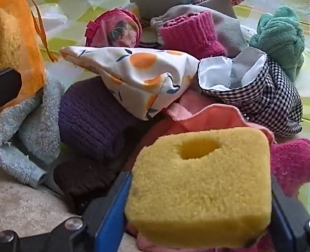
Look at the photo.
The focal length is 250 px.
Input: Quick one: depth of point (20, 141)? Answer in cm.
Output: 20.7 cm
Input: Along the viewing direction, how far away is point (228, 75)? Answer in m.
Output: 0.212 m
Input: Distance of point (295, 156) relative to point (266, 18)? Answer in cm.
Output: 20.4 cm
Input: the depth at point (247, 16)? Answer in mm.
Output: 377 mm
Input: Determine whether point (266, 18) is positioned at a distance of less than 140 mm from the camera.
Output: no
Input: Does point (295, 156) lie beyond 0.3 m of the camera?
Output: no
